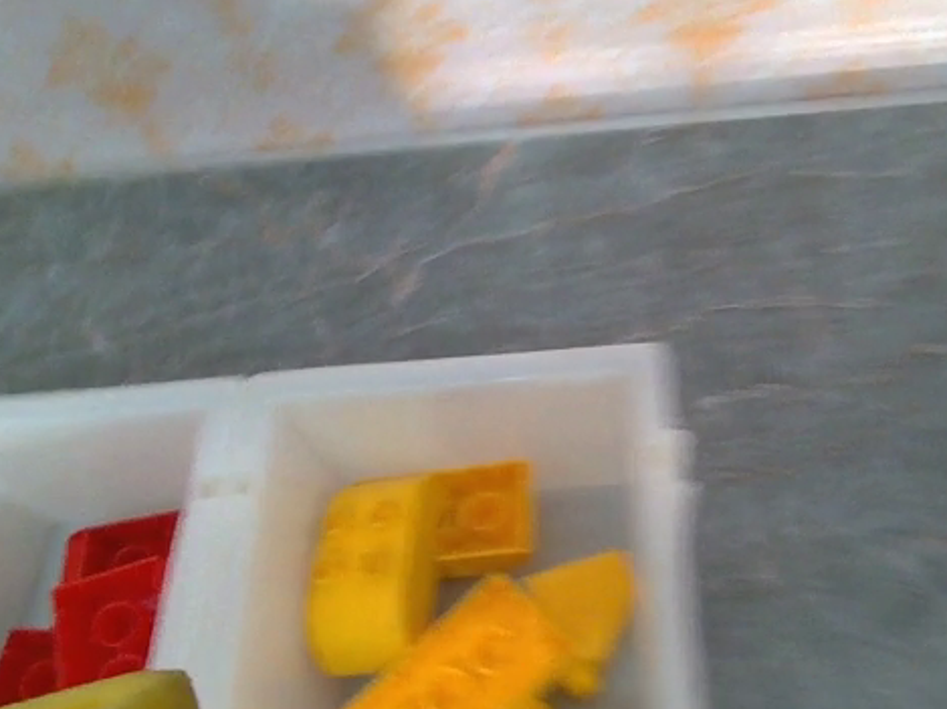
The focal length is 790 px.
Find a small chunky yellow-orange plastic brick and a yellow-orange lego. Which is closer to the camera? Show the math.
Small chunky yellow-orange plastic brick: at (491, 516), depth ≈ 25.7 cm
Yellow-orange lego: at (495, 651), depth ≈ 21.7 cm
Compare the depths: 21.7 < 25.7
Answer: yellow-orange lego
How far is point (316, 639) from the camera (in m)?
0.23
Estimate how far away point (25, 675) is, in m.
0.25
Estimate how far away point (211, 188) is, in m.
0.38
